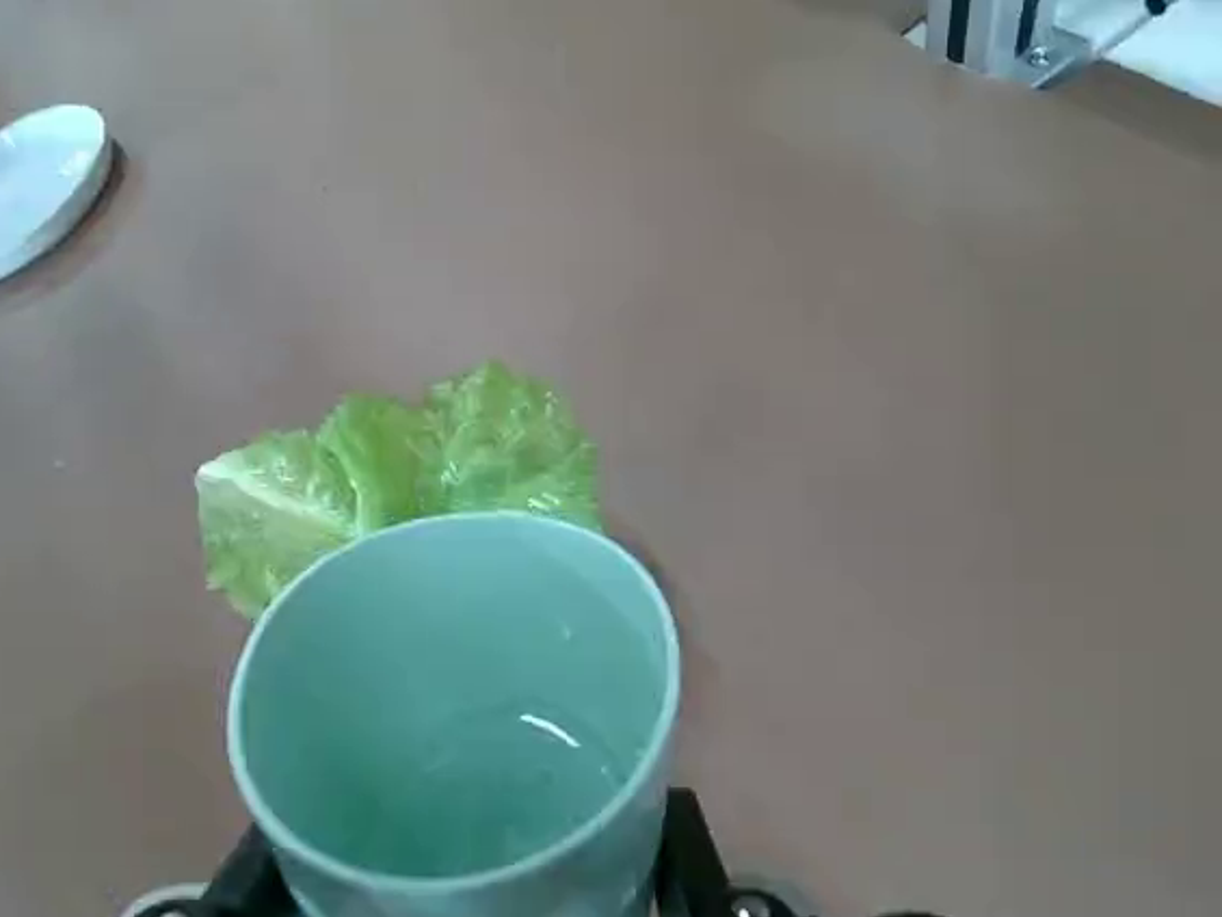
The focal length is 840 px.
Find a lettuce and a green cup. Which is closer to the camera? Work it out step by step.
Lettuce: pixel (392, 479), depth ≈ 29.5 cm
Green cup: pixel (457, 747), depth ≈ 17.5 cm
Depths: 17.5 < 29.5
Closer to the camera: green cup
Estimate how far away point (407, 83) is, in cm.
53.5
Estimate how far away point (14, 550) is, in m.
0.438
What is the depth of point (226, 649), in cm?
36.3
